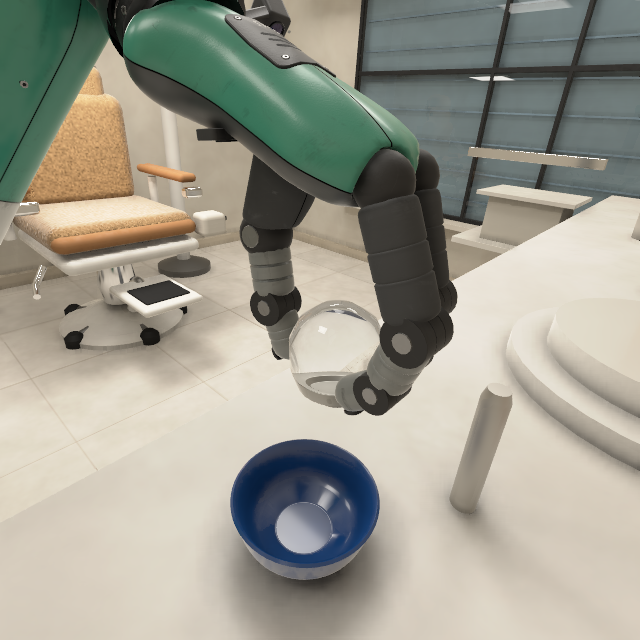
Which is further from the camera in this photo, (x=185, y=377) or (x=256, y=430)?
(x=185, y=377)

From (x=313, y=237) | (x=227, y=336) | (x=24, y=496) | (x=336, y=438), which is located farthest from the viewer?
(x=313, y=237)

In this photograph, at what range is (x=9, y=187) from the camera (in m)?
0.22

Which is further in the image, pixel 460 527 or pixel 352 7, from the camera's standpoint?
pixel 352 7

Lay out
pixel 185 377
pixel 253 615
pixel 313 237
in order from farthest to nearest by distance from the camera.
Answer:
pixel 313 237, pixel 185 377, pixel 253 615

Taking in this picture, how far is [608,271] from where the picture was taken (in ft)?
3.33

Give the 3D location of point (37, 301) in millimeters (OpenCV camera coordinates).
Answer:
(-1963, -129, 2722)

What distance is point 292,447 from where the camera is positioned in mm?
355

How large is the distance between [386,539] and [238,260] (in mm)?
3566

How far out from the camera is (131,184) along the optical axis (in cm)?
253.2

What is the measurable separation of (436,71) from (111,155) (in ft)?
7.70

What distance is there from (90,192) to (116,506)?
253.1 cm

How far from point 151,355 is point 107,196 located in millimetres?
1068

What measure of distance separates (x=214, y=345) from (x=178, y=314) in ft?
1.36

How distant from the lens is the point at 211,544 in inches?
12.44

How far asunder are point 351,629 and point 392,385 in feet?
0.69

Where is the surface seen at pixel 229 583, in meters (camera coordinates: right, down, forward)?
(-0.067, 0.195, 0.291)

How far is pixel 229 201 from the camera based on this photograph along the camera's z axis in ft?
13.46

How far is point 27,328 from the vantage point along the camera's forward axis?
7.853 ft

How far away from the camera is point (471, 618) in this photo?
279 mm

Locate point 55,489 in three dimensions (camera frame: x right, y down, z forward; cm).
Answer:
(-95.2, 61.0, 141.1)

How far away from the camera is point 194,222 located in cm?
227.8

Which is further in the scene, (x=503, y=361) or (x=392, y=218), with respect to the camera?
(x=503, y=361)
